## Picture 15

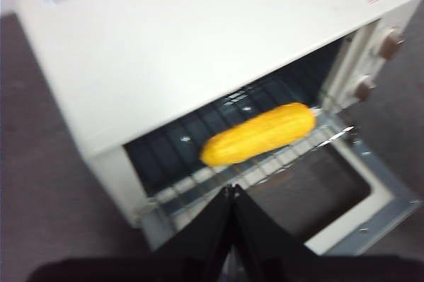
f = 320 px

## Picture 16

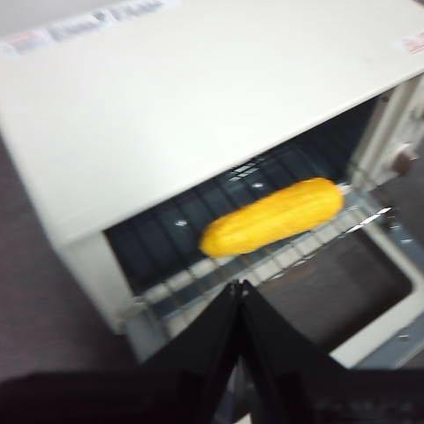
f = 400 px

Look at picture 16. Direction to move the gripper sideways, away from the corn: left.
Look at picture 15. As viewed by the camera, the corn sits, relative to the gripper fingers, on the right.
